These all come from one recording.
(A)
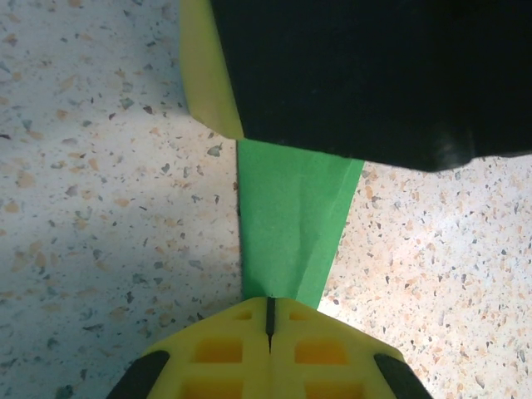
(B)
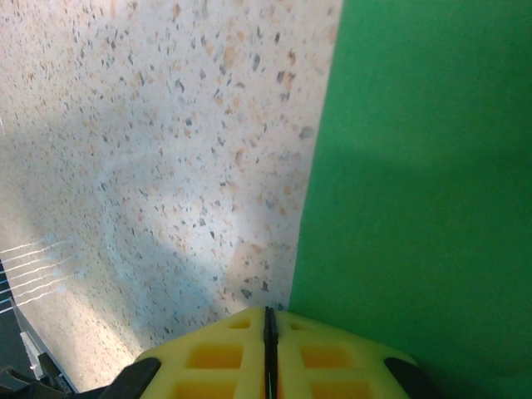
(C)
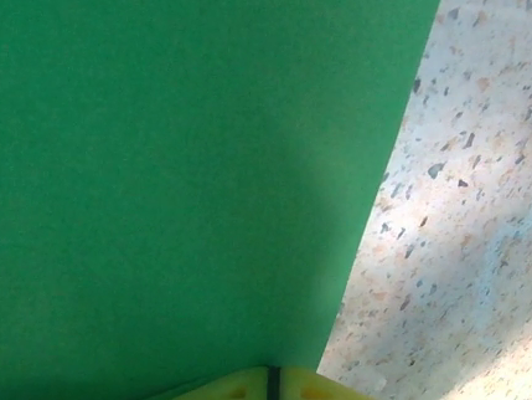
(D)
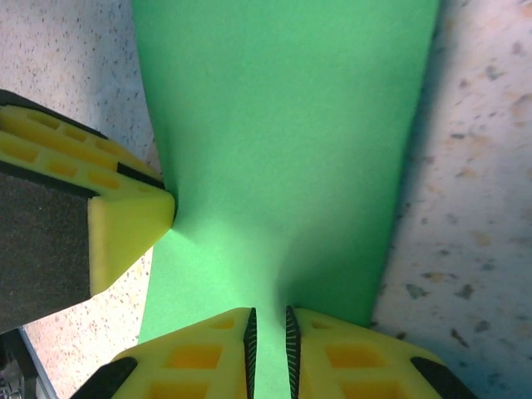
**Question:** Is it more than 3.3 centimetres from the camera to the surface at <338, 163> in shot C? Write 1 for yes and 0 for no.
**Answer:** 1

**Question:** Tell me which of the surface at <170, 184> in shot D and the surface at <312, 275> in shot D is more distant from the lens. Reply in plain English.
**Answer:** The more distant is the surface at <170, 184> in shot D.

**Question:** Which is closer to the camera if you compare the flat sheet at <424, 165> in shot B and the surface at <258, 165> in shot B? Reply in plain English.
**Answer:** The flat sheet at <424, 165> in shot B is closer.

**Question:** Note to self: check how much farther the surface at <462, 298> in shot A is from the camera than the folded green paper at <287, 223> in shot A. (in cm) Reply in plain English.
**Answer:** Roughly 2.9 centimetres.

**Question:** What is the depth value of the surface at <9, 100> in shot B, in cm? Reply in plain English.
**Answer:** Depth: 23.3 centimetres.

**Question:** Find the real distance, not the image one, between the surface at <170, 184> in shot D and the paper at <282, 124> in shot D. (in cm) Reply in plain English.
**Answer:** Just about 5.7 centimetres.

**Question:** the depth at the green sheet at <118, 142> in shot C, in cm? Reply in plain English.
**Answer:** Somewhere near 5.5 centimetres.

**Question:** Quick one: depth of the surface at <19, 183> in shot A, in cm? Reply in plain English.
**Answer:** Looks like 7.6 centimetres.

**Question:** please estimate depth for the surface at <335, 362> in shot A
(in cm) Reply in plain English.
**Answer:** About 7.1 centimetres.

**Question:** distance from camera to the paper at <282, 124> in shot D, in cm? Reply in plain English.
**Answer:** It's about 9.0 centimetres away.

